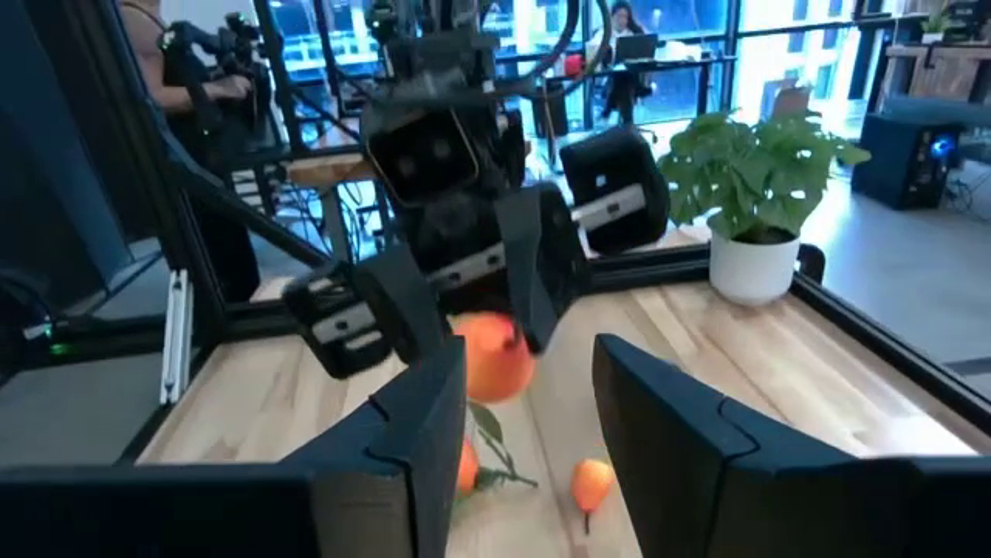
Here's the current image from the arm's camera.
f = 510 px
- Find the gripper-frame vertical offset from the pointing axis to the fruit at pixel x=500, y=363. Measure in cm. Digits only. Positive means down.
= 3
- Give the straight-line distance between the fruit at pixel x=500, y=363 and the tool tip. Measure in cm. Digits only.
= 6
